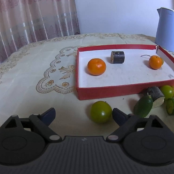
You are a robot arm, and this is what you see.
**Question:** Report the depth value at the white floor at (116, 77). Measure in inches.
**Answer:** 9.0 inches

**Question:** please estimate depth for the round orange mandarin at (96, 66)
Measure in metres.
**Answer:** 0.221 metres

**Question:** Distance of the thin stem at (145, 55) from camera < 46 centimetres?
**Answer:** Yes

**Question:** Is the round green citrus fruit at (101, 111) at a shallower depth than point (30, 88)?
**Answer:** Yes

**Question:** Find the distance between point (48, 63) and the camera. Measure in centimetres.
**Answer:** 31.7 centimetres

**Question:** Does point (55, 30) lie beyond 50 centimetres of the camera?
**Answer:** Yes

